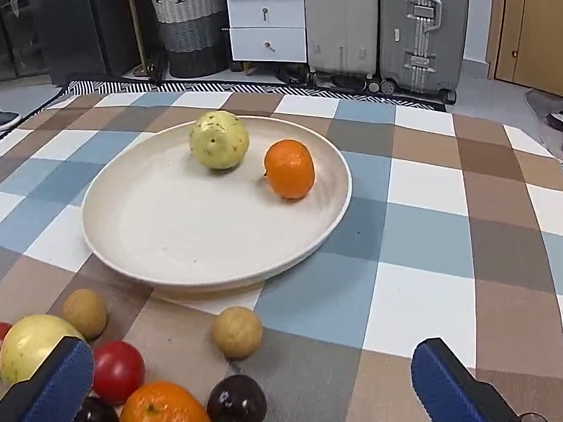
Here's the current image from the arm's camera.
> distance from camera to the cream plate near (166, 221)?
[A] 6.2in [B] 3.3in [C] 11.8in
[C]
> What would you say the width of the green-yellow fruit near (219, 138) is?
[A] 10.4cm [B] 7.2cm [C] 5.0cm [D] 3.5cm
[C]
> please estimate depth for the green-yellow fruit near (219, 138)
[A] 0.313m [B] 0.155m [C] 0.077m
[A]
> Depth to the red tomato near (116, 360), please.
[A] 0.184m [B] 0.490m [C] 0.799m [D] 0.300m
[A]
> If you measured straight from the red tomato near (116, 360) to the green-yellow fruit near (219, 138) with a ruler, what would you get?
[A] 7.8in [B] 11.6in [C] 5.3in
[A]
